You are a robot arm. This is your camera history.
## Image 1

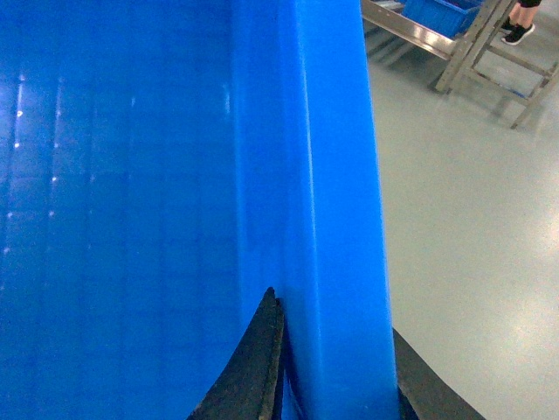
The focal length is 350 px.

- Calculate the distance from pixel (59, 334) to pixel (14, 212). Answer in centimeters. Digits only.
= 7.8
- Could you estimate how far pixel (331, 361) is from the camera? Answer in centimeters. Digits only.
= 6.6
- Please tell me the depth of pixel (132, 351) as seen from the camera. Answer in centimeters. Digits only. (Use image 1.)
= 19.7
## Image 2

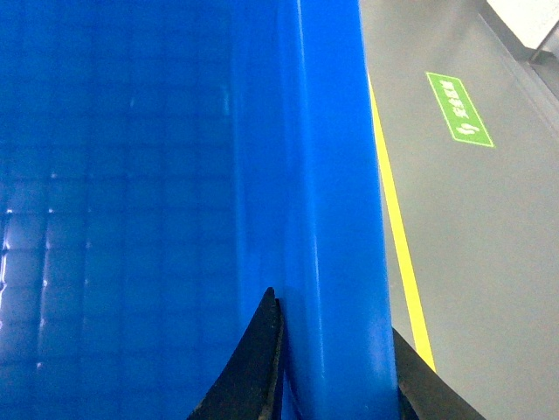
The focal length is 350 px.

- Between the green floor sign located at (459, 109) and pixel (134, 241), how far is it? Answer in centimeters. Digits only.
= 219.2
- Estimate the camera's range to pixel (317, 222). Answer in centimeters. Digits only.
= 6.7
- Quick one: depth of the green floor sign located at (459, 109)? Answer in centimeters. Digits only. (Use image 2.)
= 200.5
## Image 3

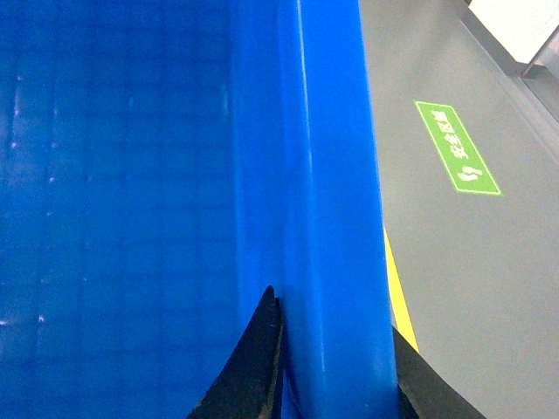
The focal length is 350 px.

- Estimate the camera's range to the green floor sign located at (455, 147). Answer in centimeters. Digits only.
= 173.8
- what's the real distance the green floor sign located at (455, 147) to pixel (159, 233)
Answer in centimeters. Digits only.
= 181.9
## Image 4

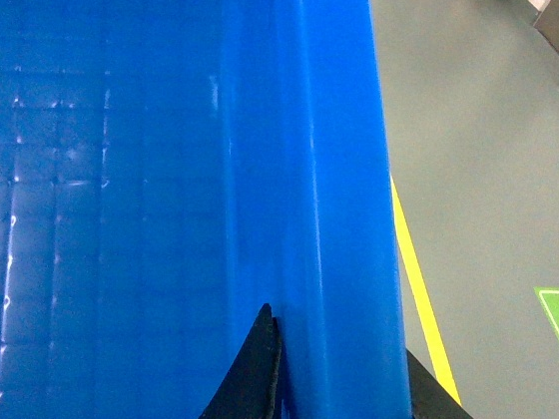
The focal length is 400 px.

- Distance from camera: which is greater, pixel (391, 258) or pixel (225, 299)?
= pixel (225, 299)
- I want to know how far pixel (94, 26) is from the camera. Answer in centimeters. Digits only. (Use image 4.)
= 23.3
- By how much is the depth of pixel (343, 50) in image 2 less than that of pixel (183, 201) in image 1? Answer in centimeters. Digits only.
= 14.2
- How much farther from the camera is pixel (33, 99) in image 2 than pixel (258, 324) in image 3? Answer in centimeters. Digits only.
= 14.4
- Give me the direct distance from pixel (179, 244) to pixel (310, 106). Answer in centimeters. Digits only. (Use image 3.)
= 16.3
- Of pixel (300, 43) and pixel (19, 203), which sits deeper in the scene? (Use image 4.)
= pixel (19, 203)
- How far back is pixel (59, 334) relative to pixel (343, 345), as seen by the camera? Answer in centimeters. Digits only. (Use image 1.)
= 13.1
